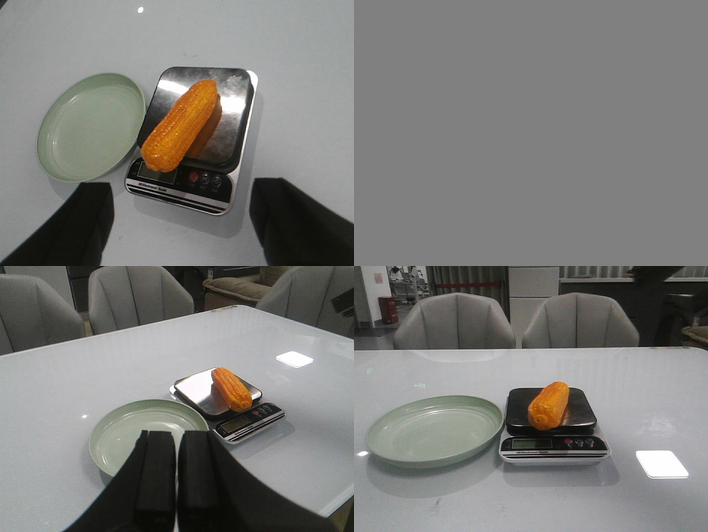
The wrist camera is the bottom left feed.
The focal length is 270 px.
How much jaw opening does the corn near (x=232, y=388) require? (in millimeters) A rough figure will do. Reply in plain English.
I'd say 43 millimetres.
